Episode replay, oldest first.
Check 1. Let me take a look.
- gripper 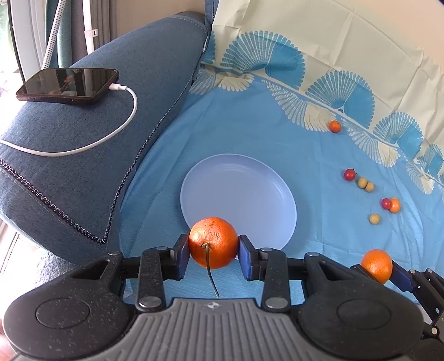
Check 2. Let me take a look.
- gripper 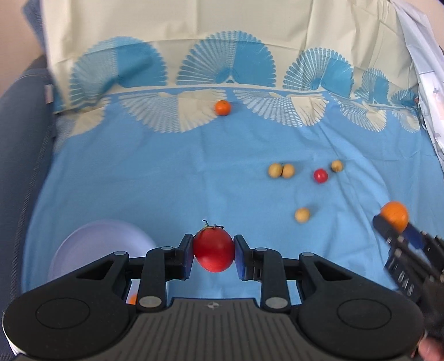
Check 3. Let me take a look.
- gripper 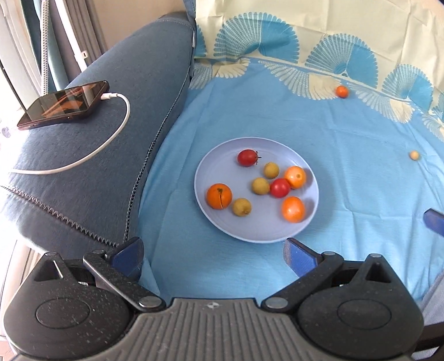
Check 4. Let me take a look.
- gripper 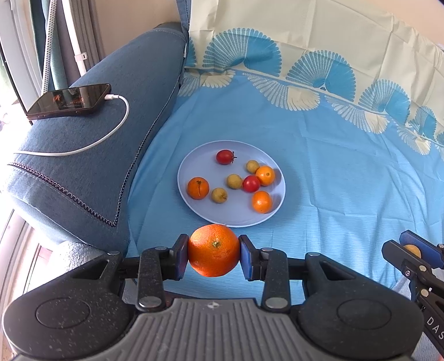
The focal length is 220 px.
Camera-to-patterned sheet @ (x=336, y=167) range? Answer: about 45.0 centimetres
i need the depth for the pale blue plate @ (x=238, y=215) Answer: about 35.1 centimetres
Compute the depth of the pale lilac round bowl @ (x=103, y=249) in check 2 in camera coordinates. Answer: about 27.8 centimetres
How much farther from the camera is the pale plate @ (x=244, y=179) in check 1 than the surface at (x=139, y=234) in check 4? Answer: 5.8 centimetres
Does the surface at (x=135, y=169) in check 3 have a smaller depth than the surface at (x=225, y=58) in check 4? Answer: yes
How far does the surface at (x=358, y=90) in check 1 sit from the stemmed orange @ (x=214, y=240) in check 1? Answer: about 69.8 centimetres
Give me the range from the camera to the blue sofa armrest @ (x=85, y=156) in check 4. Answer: about 23.7 centimetres
